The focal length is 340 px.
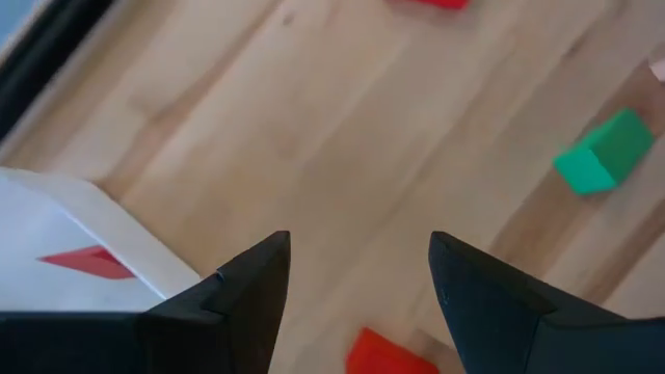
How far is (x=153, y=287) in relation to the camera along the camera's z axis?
186 millimetres

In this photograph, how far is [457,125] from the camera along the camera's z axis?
0.237 metres

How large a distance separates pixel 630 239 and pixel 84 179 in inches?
15.45

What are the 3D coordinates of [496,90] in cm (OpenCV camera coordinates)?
(11.4, -7.0, 23.7)

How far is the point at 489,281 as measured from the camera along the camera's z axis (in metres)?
0.074

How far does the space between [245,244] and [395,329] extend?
0.400 feet

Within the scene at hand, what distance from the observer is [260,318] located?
73mm

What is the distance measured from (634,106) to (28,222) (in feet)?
1.455

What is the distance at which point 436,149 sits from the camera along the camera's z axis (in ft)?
0.779

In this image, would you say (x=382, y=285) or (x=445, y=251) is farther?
(x=382, y=285)

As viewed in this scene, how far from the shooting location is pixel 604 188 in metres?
0.217

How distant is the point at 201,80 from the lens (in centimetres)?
24.0

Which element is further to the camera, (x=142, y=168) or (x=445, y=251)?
(x=142, y=168)

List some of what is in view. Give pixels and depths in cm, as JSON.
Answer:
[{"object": "red block", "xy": [88, 261], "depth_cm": 19.4}]

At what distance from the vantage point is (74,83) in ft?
0.799

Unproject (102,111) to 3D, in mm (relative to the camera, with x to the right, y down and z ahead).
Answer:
(-169, -57, 242)

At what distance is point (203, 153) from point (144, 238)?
70 mm
